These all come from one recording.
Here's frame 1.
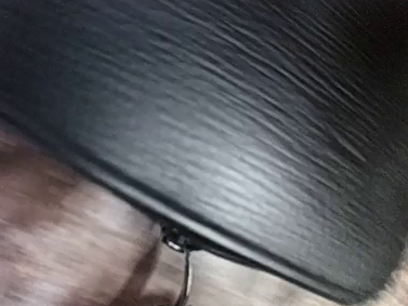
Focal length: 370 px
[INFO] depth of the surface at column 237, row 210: 7 cm.
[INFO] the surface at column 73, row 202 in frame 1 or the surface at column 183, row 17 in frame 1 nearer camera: The surface at column 183, row 17 in frame 1.
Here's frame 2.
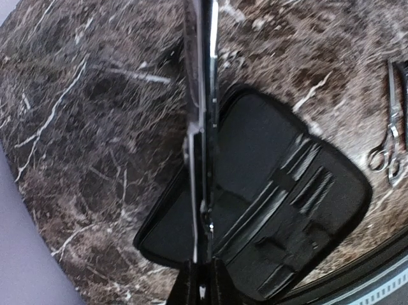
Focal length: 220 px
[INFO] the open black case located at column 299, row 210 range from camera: 22 cm.
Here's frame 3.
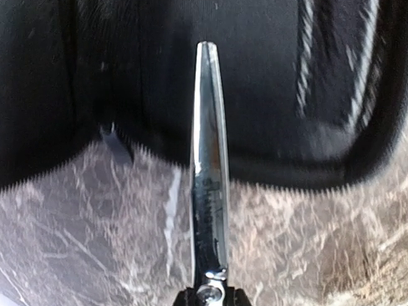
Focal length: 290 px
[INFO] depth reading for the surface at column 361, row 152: 8 cm.
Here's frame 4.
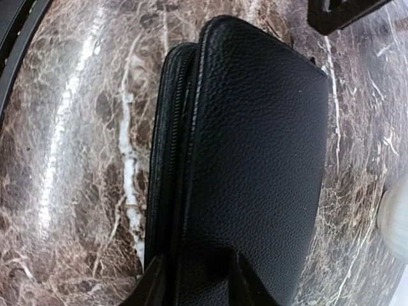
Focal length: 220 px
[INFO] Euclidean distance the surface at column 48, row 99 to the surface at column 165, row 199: 8 cm.
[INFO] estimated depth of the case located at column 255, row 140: 9 cm.
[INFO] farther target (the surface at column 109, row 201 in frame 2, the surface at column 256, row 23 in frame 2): The surface at column 109, row 201 in frame 2.
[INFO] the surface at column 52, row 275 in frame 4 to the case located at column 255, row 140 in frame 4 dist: 13 cm.
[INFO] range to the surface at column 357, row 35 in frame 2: 19 cm.
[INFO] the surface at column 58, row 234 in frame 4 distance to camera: 10 cm.
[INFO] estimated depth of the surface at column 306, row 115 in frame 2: 22 cm.
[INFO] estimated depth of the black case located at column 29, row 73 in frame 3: 9 cm.
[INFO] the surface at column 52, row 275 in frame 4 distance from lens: 9 cm.
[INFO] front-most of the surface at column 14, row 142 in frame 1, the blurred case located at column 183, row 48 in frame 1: The blurred case located at column 183, row 48 in frame 1.
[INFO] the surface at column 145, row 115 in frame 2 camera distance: 25 cm.
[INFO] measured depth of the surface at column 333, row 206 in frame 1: 7 cm.
